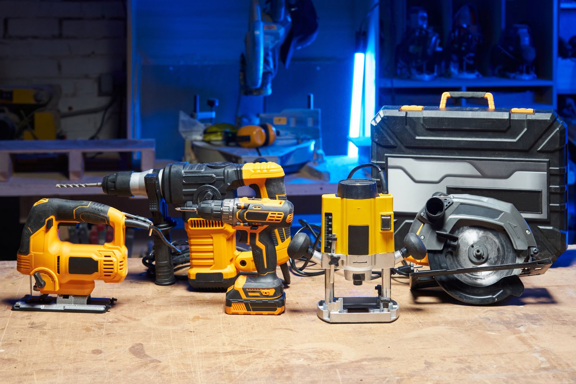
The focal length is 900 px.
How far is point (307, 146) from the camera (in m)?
2.758
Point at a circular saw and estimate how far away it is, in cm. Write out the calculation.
Pixel: (475, 248)
Opposite edges: (410, 228), (545, 270)
Span in the image = sqrt((545 - 410)**2 + (270 - 228)**2) = 141 px
Physical span ~ 29.1 cm
Distance from the camera = focal length * physical span / span in the image = 900 * 29.1 / 141 = 185.7 cm
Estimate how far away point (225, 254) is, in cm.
194.3
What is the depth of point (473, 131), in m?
1.934
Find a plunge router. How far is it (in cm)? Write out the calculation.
Pixel: (357, 250)
Opposite edges: (356, 321), (358, 166)
Span in the image = sqrt((358 - 356)**2 + (321 - 166)**2) = 155 px
Physical span ~ 30.4 cm
Distance from the camera = focal length * physical span / span in the image = 900 * 30.4 / 155 = 176.5 cm
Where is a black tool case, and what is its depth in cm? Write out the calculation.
Pixel: (477, 161)
Opposite edges: (371, 137), (565, 182)
Span in the image = sqrt((565 - 371)**2 + (182 - 137)**2) = 199 px
Physical span ~ 42.5 cm
Distance from the camera = focal length * physical span / span in the image = 900 * 42.5 / 199 = 192.2 cm
